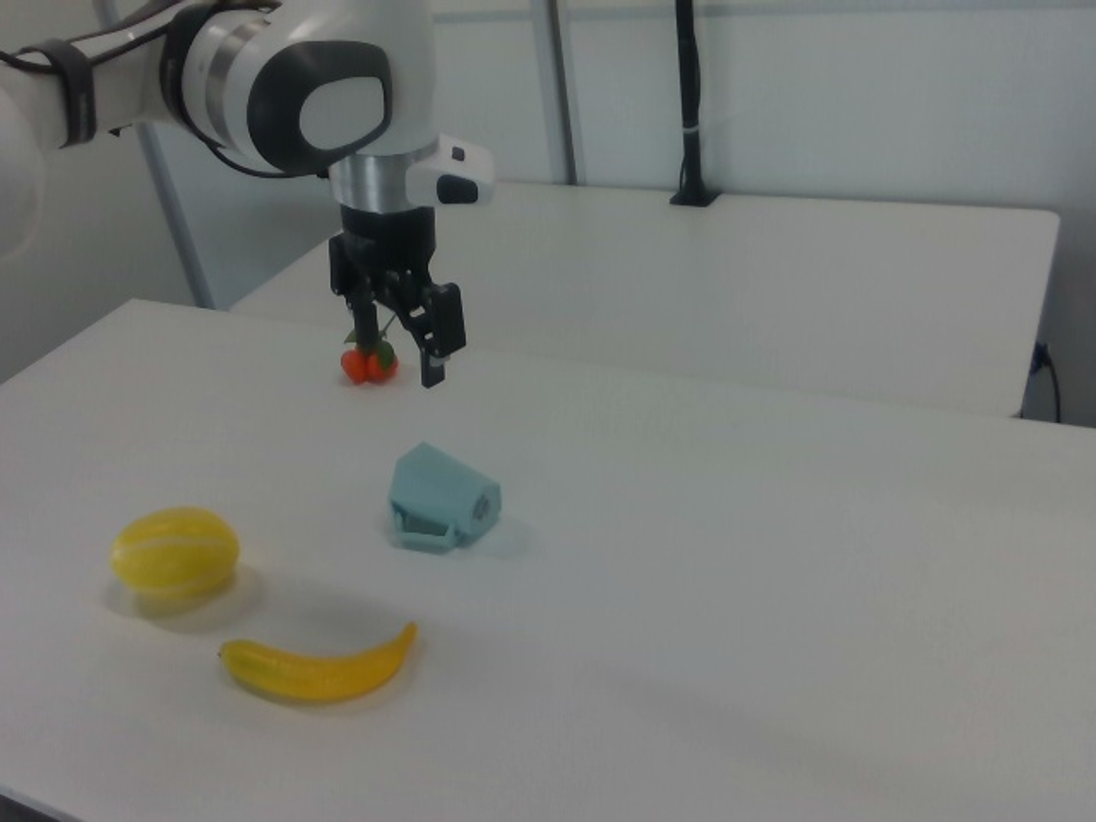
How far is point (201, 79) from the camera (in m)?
0.690
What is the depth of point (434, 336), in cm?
85.3
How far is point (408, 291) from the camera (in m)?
0.854
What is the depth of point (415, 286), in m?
0.848
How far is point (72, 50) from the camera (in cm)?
67.2
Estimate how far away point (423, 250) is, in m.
0.840
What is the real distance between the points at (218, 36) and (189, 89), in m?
0.042
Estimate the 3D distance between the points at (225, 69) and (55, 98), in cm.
10.7
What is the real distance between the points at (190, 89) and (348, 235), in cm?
17.3
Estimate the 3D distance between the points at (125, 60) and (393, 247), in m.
0.229
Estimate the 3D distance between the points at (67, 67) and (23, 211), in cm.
15.4
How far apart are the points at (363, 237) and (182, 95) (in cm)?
17.1
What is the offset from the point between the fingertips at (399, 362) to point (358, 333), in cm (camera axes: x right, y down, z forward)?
-3.8, -2.7, 0.8
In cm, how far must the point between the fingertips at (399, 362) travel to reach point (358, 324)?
5.1
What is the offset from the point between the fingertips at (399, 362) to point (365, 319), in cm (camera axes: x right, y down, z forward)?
-3.2, -3.9, 0.6
